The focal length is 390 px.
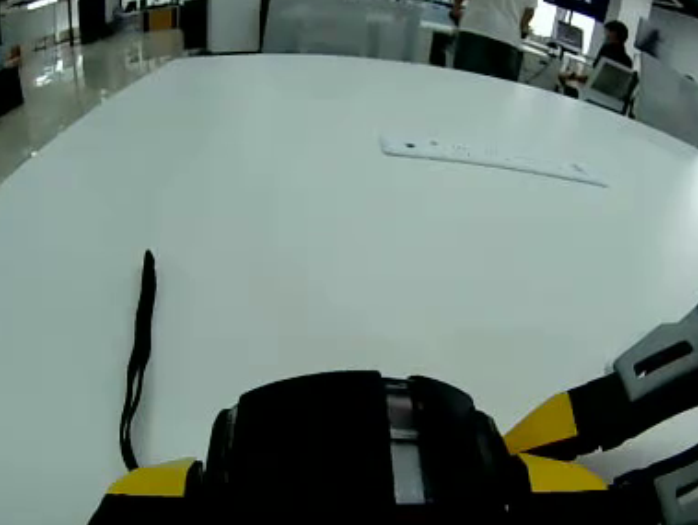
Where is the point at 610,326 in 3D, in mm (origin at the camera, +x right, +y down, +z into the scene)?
(179, 44, 222)

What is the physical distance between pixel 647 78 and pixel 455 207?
153.7 centimetres

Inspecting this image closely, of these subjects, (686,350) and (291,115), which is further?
(291,115)

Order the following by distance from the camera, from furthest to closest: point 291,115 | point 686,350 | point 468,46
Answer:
point 468,46, point 291,115, point 686,350

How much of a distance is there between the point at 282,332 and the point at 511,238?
196 mm

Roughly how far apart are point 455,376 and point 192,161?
1.001 feet

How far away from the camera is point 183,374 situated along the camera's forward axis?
0.17 m

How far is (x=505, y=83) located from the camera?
0.85 meters

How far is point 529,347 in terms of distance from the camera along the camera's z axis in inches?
8.10

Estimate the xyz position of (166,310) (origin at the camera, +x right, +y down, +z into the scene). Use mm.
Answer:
(-105, 27, 205)

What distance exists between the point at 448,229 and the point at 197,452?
0.23 meters

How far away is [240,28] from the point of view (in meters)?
4.26

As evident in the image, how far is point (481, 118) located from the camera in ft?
1.80

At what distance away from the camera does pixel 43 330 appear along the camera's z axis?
0.589 ft

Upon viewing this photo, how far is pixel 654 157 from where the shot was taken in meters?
0.61

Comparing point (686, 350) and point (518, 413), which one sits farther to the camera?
point (518, 413)

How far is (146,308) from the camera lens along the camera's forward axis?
7.82 inches
